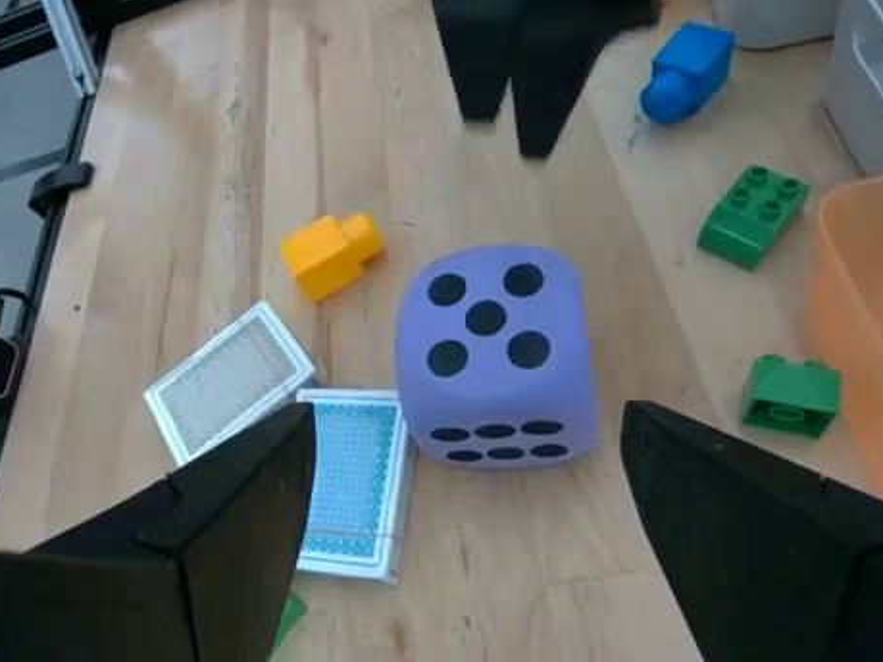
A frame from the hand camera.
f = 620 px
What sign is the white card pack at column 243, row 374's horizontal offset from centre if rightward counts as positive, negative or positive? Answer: negative
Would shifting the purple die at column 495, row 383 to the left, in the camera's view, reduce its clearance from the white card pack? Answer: yes
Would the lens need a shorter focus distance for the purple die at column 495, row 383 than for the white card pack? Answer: yes
